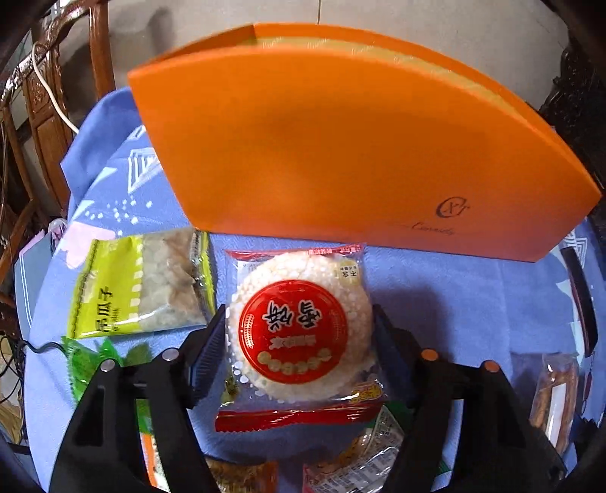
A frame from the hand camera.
1. Does the yellow-green snack bag located at [140, 288] fall at a range of less than 200 millimeters from the camera? Return a boolean.
True
2. Please report the distance between the lens and the orange box located at [341, 152].
89 millimeters
3. How far is it from the spot at [326, 297] over to the red label located at [295, 326]?
20 millimeters
4. At what distance from the camera does the red label located at [295, 326] appear?
103 millimeters
5. Measure the yellow-green snack bag located at [140, 288] to the orange box located at [341, 152], straight line.
124 millimeters
6. Need the farther of the spot at [128, 123] and the spot at [171, 131] from the camera.
The spot at [128, 123]
7. Estimate how far the spot at [128, 123] lies from the spot at [400, 287] in the physical scene.
414 millimeters
